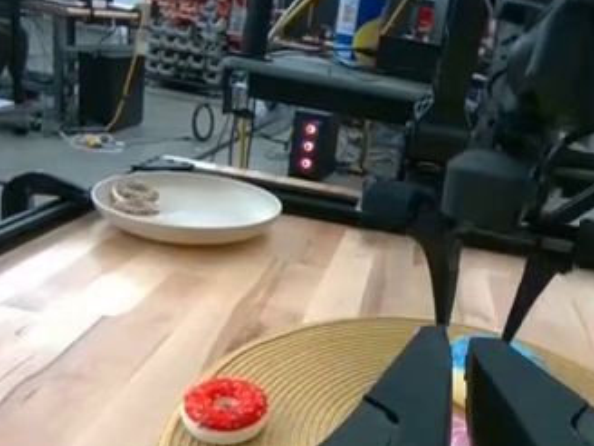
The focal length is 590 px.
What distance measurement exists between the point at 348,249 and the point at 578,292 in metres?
0.26

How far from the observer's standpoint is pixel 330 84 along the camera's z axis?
3.399ft

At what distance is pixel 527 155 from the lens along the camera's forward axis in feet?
1.11

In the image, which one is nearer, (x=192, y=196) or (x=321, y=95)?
(x=192, y=196)

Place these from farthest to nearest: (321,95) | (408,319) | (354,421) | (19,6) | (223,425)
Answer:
(19,6), (321,95), (408,319), (223,425), (354,421)

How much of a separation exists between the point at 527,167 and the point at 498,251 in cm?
41.2

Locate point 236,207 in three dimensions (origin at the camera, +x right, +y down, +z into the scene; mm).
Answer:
(-68, -18, 726)

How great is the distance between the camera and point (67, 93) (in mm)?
3963

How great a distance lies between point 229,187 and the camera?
0.75 metres

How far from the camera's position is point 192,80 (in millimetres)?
4628

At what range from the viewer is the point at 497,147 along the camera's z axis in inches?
13.83

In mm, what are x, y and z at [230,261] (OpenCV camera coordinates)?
(-60, 37, 578)

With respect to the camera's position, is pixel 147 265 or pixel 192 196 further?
pixel 192 196

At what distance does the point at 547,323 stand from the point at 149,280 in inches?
14.33

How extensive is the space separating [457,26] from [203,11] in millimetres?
4070

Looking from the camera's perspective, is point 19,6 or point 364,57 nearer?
point 364,57

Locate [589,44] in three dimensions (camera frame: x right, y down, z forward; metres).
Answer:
(0.150, -0.093, 0.284)

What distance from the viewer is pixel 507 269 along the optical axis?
2.223 ft

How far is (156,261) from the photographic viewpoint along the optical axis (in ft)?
1.85

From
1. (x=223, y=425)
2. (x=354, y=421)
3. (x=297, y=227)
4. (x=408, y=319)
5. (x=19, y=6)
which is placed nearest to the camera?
(x=354, y=421)

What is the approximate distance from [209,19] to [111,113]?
3.376 feet

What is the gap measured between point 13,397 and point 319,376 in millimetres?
186

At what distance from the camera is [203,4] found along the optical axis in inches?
172.85
